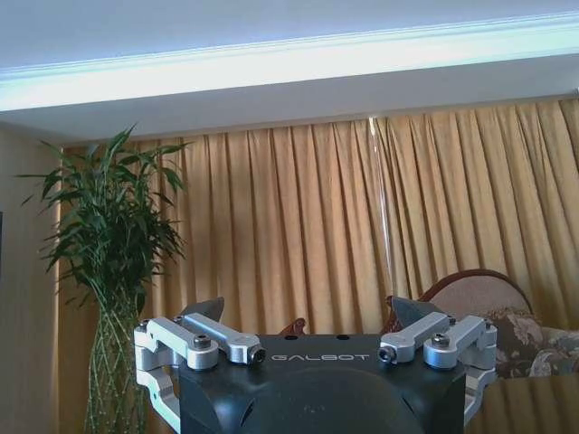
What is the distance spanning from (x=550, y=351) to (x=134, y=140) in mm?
2965

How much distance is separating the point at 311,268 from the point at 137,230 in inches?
49.45

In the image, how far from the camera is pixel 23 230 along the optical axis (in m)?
2.395

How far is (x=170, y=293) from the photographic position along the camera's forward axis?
8.772 feet

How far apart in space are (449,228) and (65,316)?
297.0 cm

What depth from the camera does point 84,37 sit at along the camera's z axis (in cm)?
190.0

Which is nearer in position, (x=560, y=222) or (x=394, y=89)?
(x=394, y=89)

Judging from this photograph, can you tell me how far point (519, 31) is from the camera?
2.084 m

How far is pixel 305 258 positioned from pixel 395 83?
136.3 centimetres

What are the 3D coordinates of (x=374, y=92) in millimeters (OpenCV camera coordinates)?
(542, -841, 2318)

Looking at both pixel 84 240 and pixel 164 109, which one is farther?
pixel 164 109

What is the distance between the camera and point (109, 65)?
6.863 feet

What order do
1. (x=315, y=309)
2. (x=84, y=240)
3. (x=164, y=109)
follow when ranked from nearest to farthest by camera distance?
(x=84, y=240) → (x=164, y=109) → (x=315, y=309)

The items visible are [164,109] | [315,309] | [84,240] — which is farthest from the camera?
[315,309]

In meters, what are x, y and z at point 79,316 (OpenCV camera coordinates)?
(-1.597, 0.720, 2.671)

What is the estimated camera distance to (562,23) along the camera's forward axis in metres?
2.083

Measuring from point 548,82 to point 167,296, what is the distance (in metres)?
3.074

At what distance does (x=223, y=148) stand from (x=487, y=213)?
7.003 feet

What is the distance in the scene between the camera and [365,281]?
264.0cm

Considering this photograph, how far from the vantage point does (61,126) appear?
236.2cm

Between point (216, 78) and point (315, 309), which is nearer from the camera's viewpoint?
point (216, 78)

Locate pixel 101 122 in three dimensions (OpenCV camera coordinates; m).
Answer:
(-1.261, -0.662, 2.363)

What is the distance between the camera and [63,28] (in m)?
1.821
